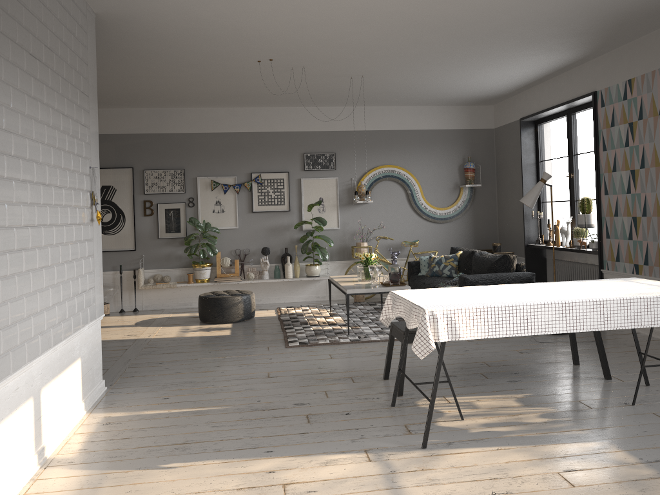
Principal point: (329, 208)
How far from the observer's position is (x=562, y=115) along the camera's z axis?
758 centimetres

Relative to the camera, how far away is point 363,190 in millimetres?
8769

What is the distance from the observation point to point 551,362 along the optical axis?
486cm

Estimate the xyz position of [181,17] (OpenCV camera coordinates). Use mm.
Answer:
(-1228, -1582, 4713)

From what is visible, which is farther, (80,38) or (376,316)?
(376,316)

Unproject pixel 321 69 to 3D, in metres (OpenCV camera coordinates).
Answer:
(-0.09, -1.60, 6.59)

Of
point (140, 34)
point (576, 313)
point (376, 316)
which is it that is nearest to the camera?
point (576, 313)

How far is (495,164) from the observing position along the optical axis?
9216 millimetres

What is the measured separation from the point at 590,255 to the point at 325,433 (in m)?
5.07

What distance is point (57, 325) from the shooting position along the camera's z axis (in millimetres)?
3459

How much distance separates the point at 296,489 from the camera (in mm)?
2764

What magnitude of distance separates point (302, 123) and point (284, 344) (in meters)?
3.99

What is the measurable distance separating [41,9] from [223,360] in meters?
3.32

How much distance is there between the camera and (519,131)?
8.37 metres

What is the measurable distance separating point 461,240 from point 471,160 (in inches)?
50.6

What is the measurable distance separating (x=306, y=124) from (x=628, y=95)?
14.8ft

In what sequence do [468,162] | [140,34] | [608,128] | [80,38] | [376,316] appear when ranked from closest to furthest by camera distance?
[80,38] < [140,34] < [608,128] < [376,316] < [468,162]

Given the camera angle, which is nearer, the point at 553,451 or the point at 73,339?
the point at 553,451

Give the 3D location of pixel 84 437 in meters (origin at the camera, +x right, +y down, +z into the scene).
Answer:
(-1.52, 1.42, 3.53)

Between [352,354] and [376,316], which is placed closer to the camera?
[352,354]

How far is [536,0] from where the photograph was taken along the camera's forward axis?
461 cm

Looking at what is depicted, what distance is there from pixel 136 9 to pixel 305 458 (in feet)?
11.6

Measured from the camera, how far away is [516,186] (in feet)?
28.0
